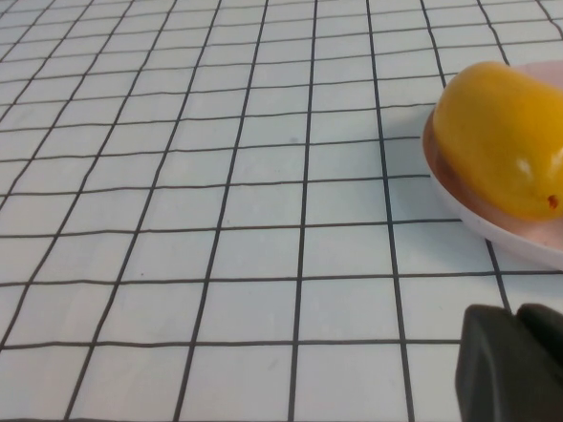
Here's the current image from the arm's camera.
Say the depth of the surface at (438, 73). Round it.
0.43m
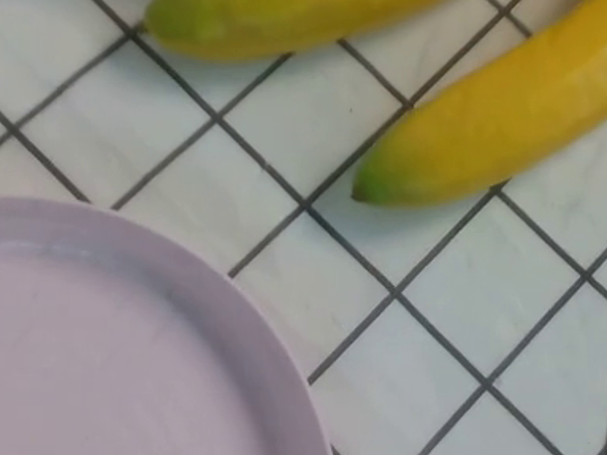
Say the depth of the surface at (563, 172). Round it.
0.31m
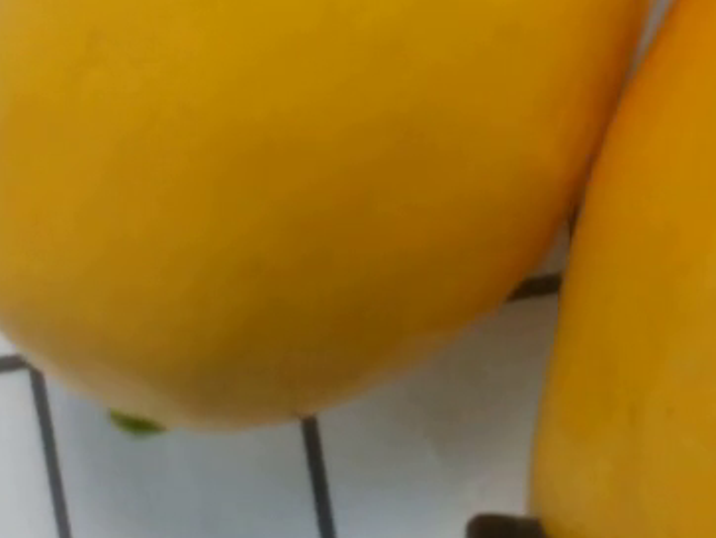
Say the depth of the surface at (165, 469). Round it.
0.16m
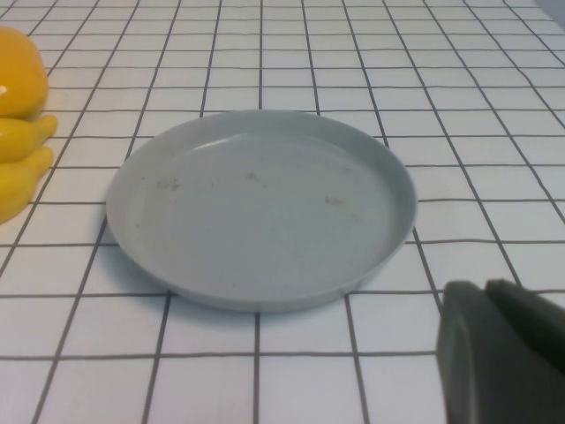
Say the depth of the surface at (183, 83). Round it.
0.50m
